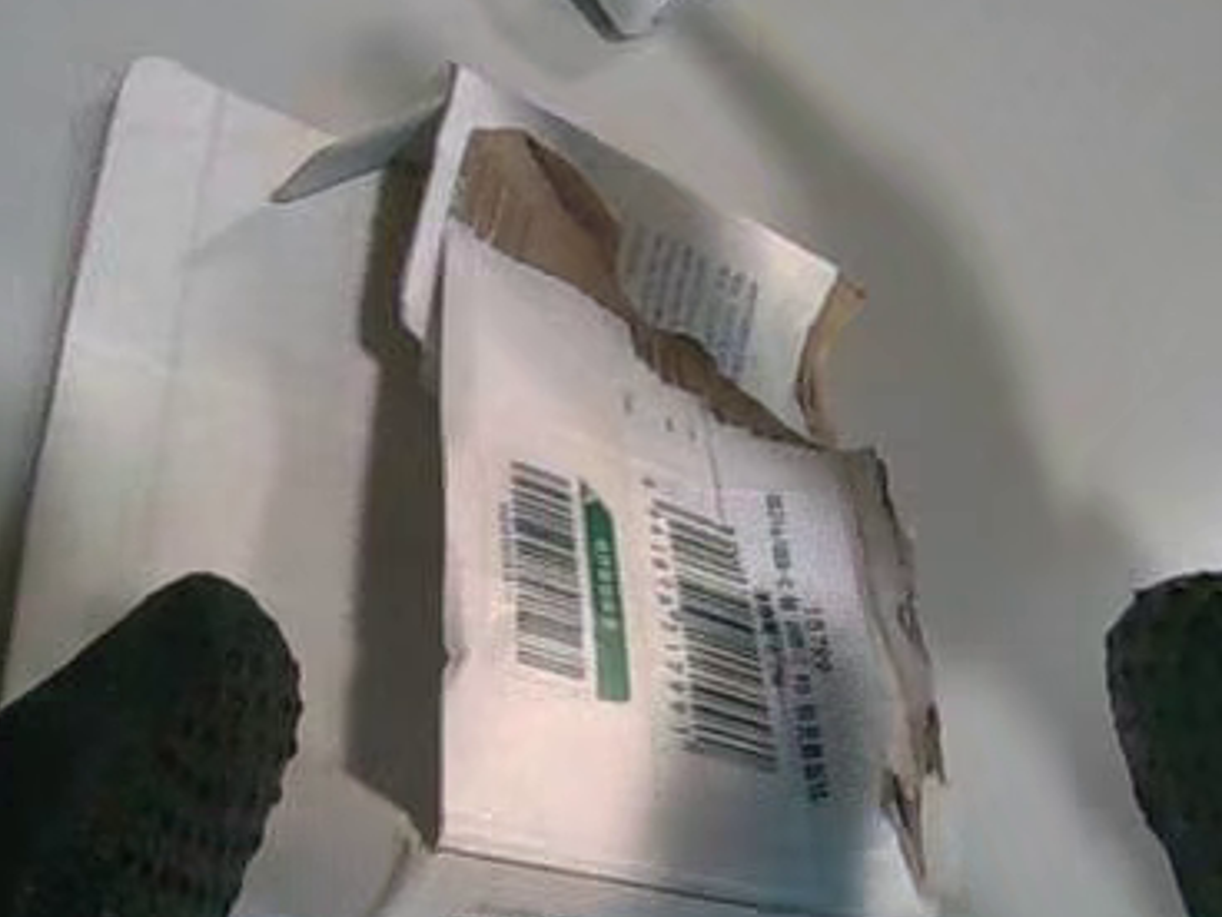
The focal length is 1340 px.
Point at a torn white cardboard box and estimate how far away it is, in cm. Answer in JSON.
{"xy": [665, 782], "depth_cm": 12.4}
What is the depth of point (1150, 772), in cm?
9.2
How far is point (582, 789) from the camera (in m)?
0.12
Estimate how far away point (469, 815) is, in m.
0.11
